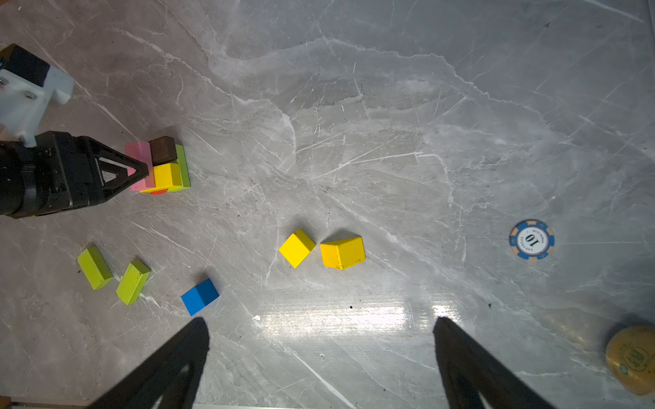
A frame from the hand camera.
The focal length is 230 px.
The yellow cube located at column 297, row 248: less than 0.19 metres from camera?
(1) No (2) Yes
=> 1
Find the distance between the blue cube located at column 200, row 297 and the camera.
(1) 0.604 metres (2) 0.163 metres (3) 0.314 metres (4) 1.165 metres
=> 3
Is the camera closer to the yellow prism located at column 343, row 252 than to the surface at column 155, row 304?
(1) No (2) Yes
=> 2
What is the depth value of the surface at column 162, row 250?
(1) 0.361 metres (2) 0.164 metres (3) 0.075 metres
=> 1
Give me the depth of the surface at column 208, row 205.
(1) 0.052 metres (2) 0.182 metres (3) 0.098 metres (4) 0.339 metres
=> 4
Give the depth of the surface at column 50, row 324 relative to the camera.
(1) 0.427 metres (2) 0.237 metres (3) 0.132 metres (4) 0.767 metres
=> 1
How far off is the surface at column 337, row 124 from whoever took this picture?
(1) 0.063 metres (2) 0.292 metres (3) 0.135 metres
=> 2
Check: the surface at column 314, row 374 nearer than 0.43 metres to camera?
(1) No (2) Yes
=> 2
